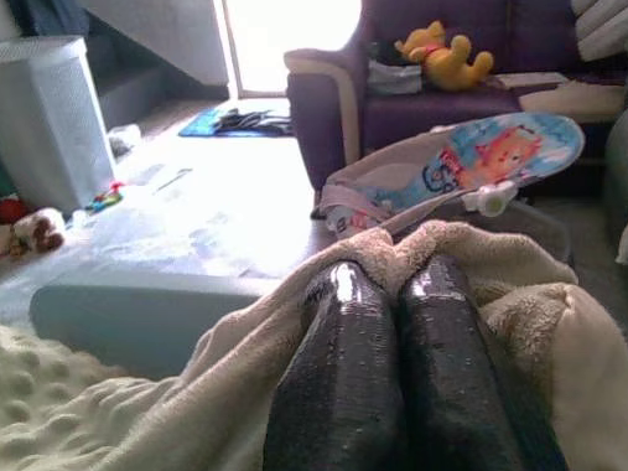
So is the spot at [10, 449] further from the camera than 13 cm, would you say? True or false? true
Need depth of the spot at [193, 309] from the camera. (in centimeters) Number only. 39.4
The spot at [10, 449] is how far from the spot at [193, 309], in centimeters? Number only. 21.1
How far does the spot at [396, 381] lie from the point of view of this shot, in centimeters? Number only. 6.2
What's the range from the camera to the spot at [261, 372], in centimeters? Number only. 9.8
